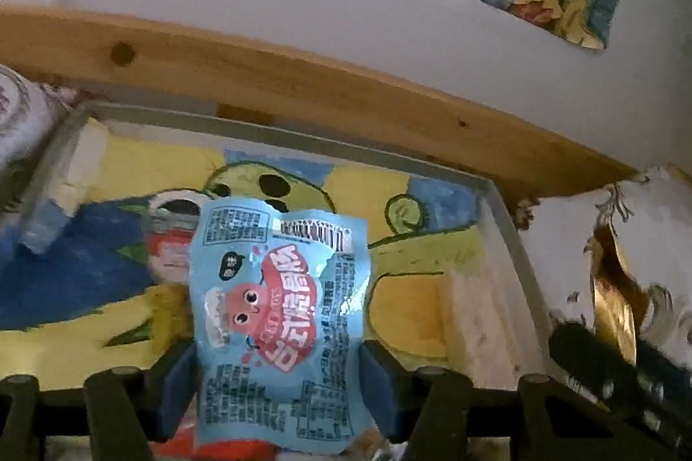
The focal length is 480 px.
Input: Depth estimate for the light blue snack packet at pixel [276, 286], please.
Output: Depth: 15.4 cm.
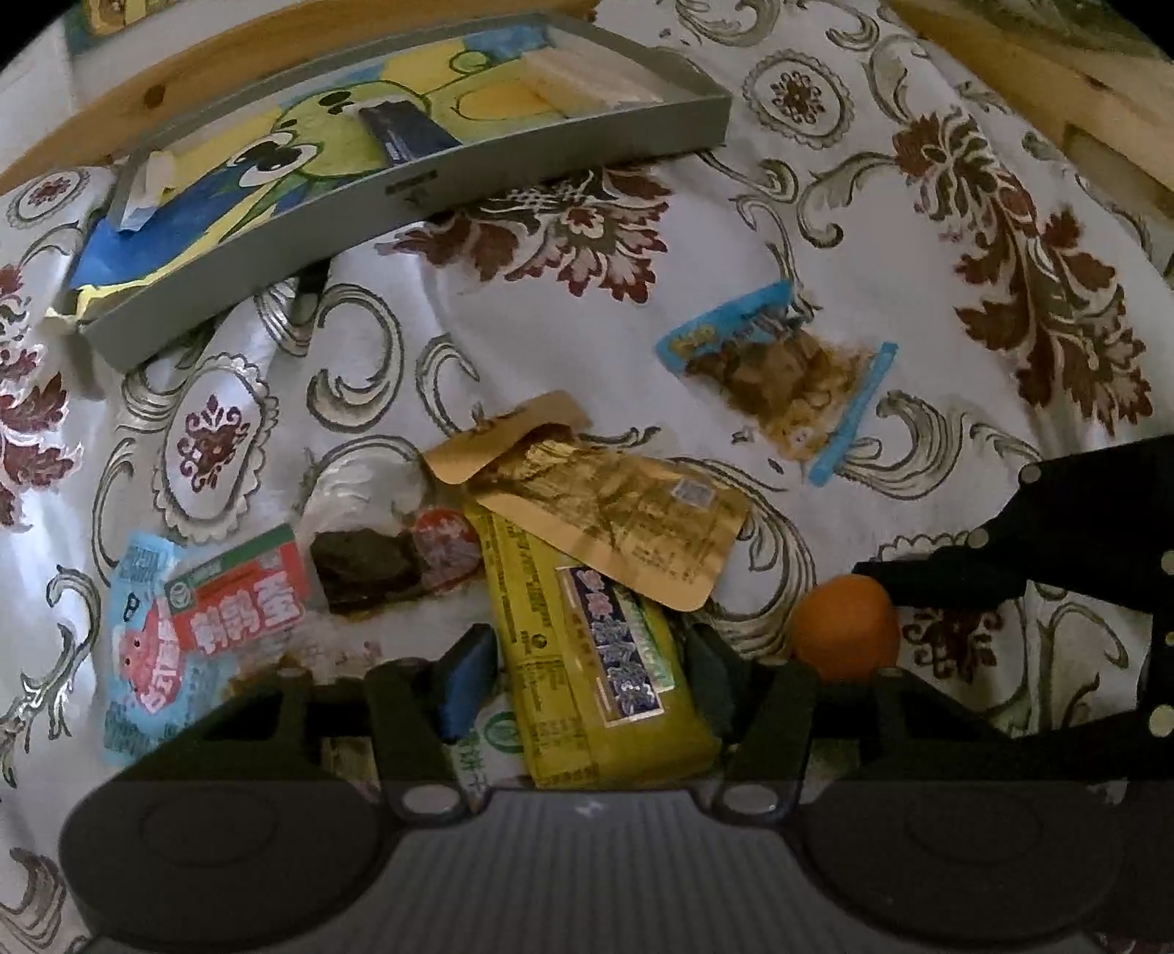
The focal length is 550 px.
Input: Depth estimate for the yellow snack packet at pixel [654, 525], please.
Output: Depth: 17.4 cm.
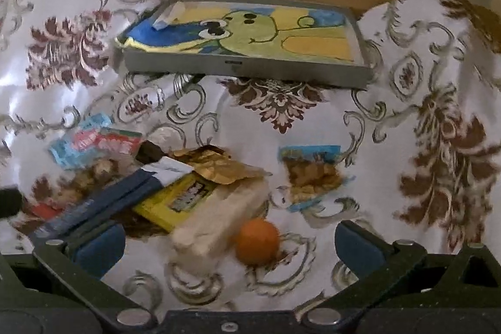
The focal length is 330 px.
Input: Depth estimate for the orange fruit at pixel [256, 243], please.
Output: Depth: 24.4 cm.
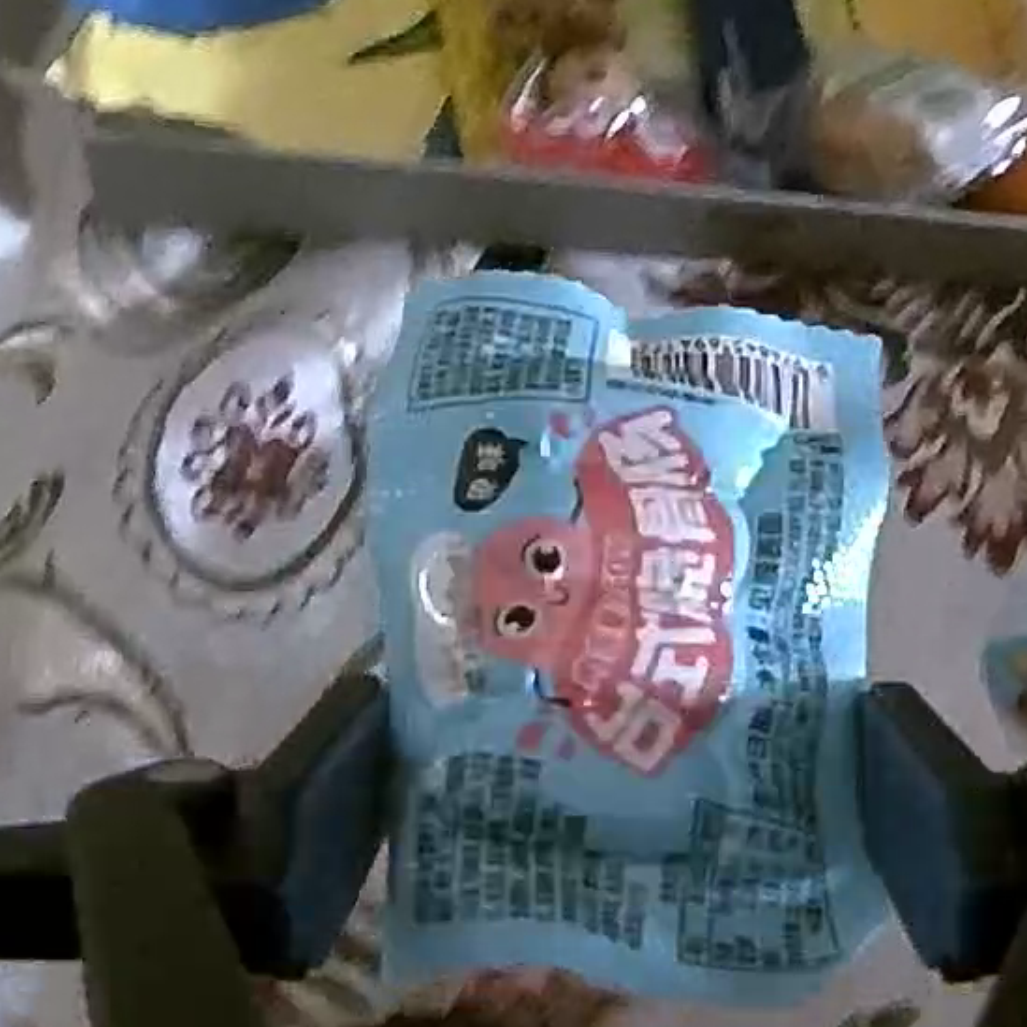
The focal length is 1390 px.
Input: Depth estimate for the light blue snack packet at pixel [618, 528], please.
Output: Depth: 15.4 cm.
